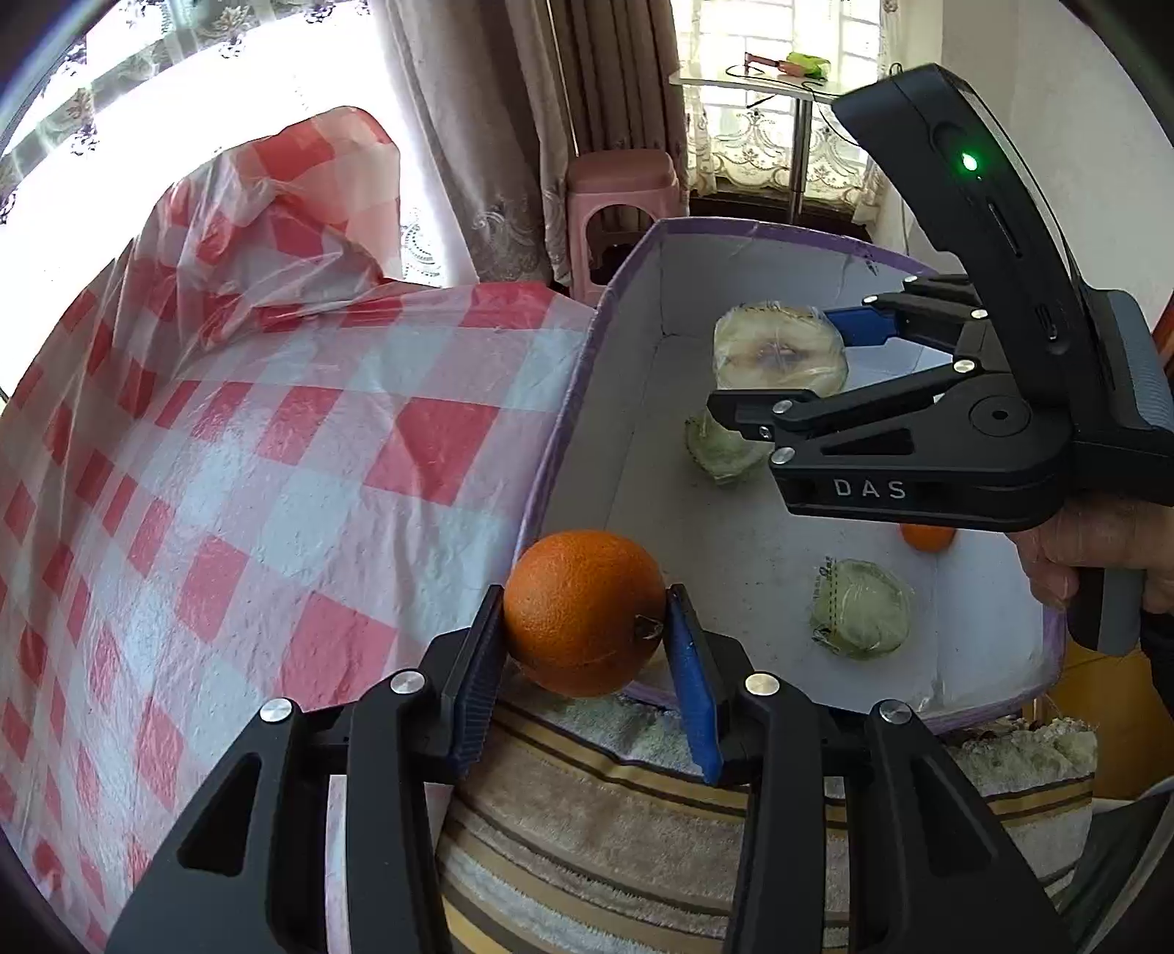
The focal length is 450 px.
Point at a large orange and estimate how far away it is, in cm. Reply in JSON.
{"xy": [585, 594], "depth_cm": 10.3}
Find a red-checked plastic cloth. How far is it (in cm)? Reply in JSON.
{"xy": [275, 465], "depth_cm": 21.8}
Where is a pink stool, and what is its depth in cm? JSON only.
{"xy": [617, 177], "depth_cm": 90.1}
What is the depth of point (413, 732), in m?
0.066
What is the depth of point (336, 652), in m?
0.158
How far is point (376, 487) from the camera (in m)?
0.199
